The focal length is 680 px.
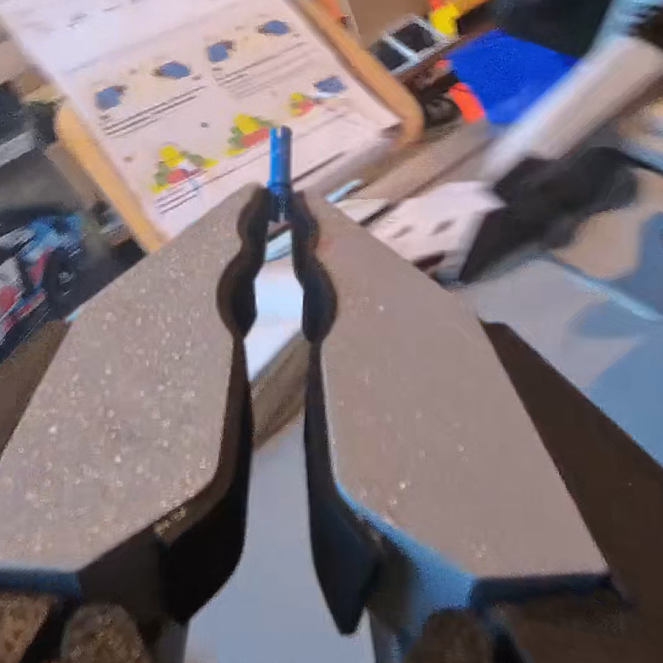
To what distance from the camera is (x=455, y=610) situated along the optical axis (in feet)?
0.221

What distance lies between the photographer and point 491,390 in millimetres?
88

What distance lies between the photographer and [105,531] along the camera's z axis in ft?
0.226

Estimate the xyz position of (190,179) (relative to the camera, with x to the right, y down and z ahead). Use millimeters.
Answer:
(-140, -150, 636)

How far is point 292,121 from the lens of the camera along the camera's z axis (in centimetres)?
68.5

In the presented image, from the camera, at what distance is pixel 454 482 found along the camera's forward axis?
0.251 ft

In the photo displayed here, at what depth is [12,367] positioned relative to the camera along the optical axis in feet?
0.282

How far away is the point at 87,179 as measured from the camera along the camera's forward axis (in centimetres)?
63.4

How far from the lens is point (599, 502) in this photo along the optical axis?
76 mm

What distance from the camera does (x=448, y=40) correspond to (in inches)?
86.09

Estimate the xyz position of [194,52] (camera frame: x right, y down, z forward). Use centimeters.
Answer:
(-15.1, -30.4, 69.5)

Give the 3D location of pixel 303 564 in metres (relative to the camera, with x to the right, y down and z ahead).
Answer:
(-0.013, 0.088, 0.274)
